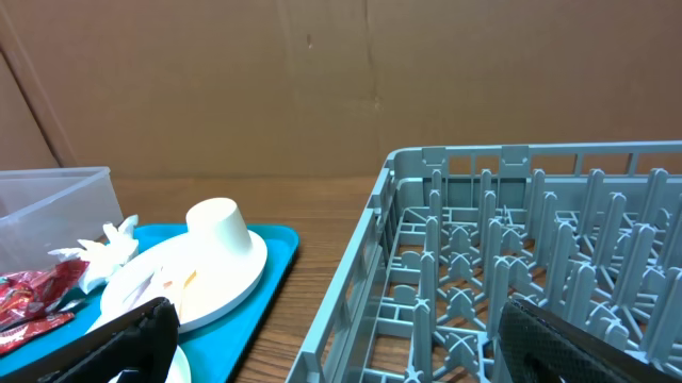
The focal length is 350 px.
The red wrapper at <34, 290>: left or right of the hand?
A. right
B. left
B
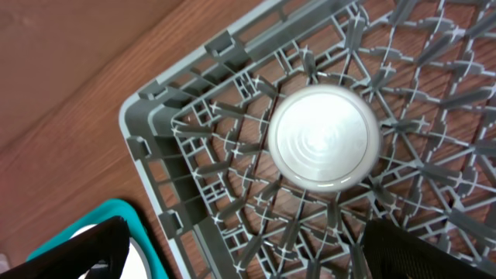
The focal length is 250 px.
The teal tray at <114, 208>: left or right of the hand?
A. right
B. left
B
